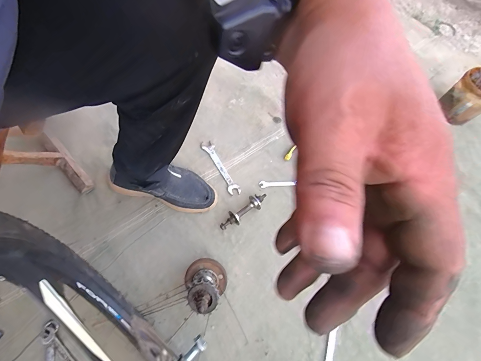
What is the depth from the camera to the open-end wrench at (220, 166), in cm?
73.4
